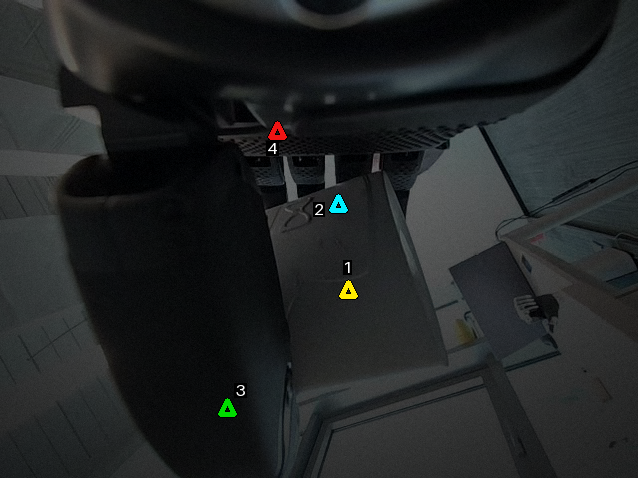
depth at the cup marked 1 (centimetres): 9.0
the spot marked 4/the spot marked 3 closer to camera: spot marked 3
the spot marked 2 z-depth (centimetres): 10.7
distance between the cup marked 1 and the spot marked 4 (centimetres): 4.9
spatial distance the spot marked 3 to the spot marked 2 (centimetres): 7.2
